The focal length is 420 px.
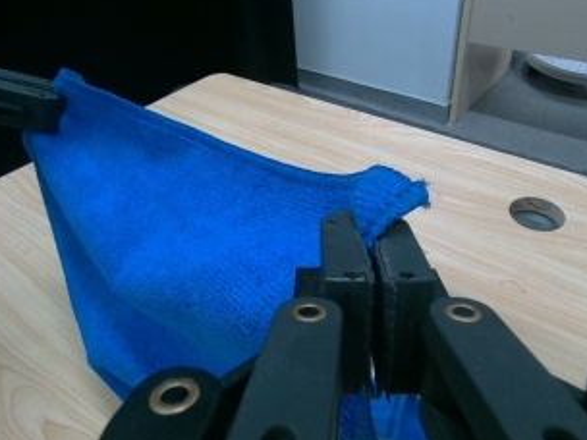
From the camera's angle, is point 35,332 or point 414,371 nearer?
point 414,371

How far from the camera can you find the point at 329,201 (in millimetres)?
127

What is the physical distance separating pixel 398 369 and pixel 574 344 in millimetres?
282

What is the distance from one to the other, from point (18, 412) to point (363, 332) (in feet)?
1.07

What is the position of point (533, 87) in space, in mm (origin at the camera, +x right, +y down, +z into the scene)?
(1036, -571, 1726)

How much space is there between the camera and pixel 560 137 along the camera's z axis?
56.73 inches

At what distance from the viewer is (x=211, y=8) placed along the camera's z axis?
153.6 cm

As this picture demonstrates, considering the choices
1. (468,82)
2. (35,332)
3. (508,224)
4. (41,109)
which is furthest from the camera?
(468,82)

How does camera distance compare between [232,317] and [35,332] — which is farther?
[35,332]

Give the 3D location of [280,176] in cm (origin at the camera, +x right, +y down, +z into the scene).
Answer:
(-0.4, -1.5, 14.1)

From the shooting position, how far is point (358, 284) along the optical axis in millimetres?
75

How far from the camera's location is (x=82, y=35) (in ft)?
4.11

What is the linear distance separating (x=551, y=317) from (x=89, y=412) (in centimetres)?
33.8

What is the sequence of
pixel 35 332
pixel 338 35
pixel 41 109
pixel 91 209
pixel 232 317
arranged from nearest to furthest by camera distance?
1. pixel 232 317
2. pixel 91 209
3. pixel 41 109
4. pixel 35 332
5. pixel 338 35

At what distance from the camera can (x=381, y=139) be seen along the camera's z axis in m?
0.51

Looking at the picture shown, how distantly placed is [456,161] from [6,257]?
47.6 centimetres

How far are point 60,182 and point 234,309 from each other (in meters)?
0.16

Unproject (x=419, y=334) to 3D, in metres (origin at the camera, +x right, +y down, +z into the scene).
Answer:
(0.022, 0.020, 0.073)

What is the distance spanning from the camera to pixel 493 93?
1.73 metres

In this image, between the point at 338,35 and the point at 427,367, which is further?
the point at 338,35

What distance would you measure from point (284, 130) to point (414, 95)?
1.26 meters

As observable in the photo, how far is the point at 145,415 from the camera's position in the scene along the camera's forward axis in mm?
53

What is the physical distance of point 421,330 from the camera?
0.07 m
